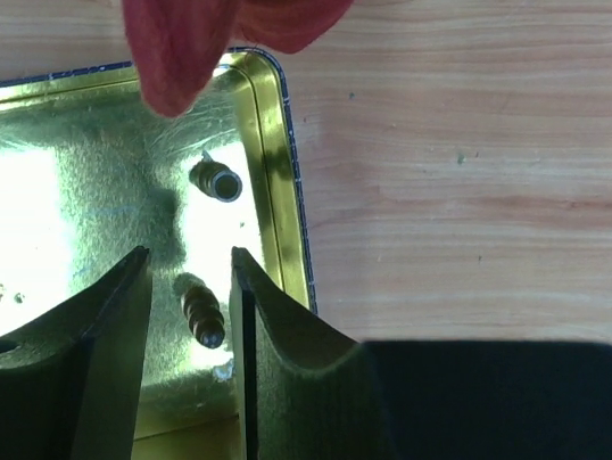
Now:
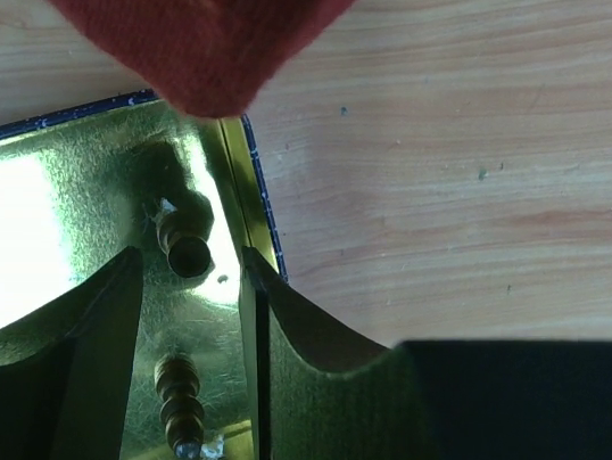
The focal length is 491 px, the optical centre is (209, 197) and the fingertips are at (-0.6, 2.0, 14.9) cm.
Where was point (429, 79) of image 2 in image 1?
[421, 77]
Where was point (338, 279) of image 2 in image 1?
[339, 234]
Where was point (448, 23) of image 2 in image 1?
[439, 34]
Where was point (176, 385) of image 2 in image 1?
[200, 302]
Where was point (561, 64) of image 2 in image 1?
[527, 76]
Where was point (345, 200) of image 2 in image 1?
[348, 169]
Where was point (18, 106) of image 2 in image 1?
[96, 66]
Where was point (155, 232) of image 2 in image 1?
[194, 178]
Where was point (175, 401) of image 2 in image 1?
[200, 311]
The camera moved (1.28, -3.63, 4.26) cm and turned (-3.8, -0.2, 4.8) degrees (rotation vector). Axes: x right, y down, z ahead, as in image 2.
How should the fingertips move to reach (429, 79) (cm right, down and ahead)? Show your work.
Match in image 1: (421, 77)
Lens distortion: small
Without the rotation = (421, 77) rotated by (3.8, 0.2, -4.8) degrees = (415, 24)
Shift in y = 24 - 79 = -55 px
Pixels from centre = 24 - 197 = -173 px
Depth = (focal length × move down - pixels from centre × move ahead) / shift = (491 × (-3.63) - (-173) × 4.26) / (-55) = (-1782.33 - (-736.98)) / (-55) = -1045.35 / (-55) = 19.0 cm
Right of the camera = (x - centre x) × depth / focal length = (429 - 209) × 19.0 / 491 = 8.5 cm
Down from the camera = (y - centre y) × depth / focal length = (79 - 197) × 19.0 / 491 = -4.6 cm
Offset = (right, down, depth) - fingertips = (8.5, -4.6, 19.0) - (-0.6, 2.0, 14.9) = (9.1, -6.6, 4.1) cm
If I closed now, would that point be between the fingertips? no
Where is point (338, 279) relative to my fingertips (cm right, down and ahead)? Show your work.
Match in image 1: (339, 234)
Lens distortion: small
Without the rotation = (339, 234) rotated by (3.8, 0.2, -4.8) degrees = (342, 190)
Shift in y = 190 - 279 = -89 px
Pixels from centre = 190 - 197 = -7 px
Depth = (focal length × move down - pixels from centre × move ahead) / shift = (491 × (-3.63) - (-7) × 4.26) / (-89) = (-1782.33 - (-29.82)) / (-89) = -1752.51 / (-89) = 19.7 cm
Right of the camera = (x - centre x) × depth / focal length = (338 - 209) × 19.7 / 491 = 5.2 cm
Down from the camera = (y - centre y) × depth / focal length = (279 - 197) × 19.7 / 491 = 3.3 cm
Offset = (right, down, depth) - fingertips = (5.2, 3.3, 19.7) - (-0.6, 2.0, 14.9) = (5.8, 1.3, 4.8) cm
If I closed now, would that point be between the fingertips? no
